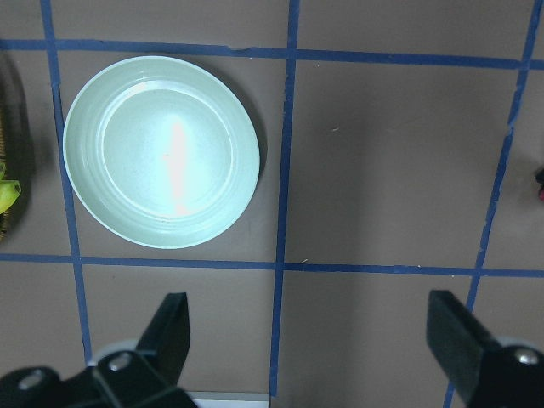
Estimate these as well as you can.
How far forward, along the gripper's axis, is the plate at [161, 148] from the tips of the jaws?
27 cm.
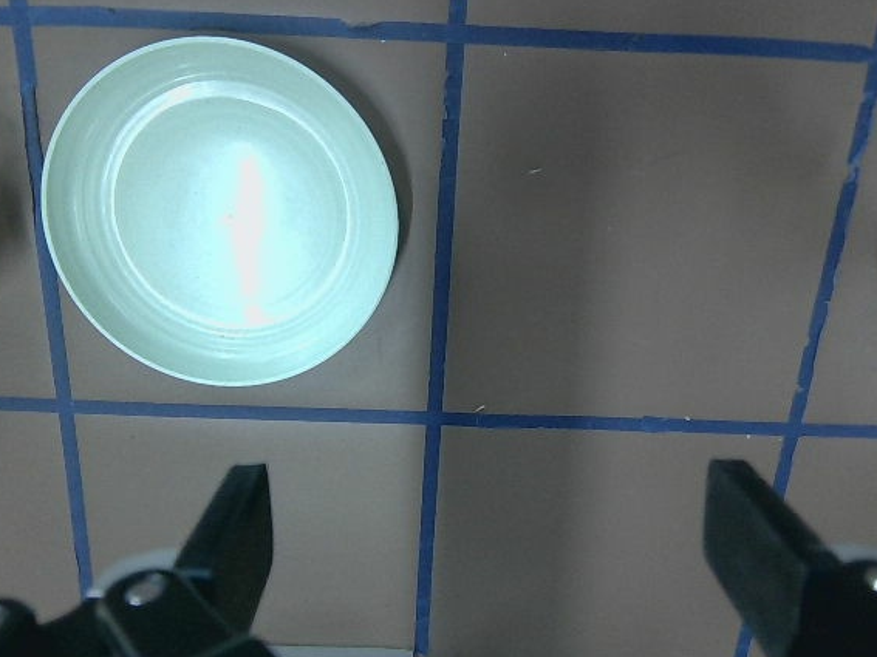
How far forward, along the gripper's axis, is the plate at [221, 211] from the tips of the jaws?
28 cm.
